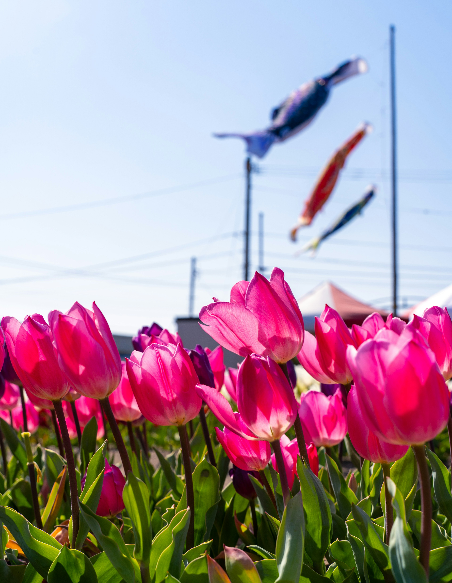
### Report the depth value at the pink tulip seen at (399, 387). Report lengths in cm. Answer in JSON.
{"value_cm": 38.6}

### How far would I have to move to get from pixel (19, 326) to the green tulip leaf seen at (314, 513) in a straight line (cm)? Answer in JSON.
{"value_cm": 28.9}

### please estimate depth for the green tulip leaf seen at (314, 513)
Report lengths in cm. Answer in JSON.
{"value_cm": 49.3}

### Order pixel (19, 326) and pixel (397, 419) by distance to the camera: which is closest? Answer in JSON.
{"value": "pixel (397, 419)"}

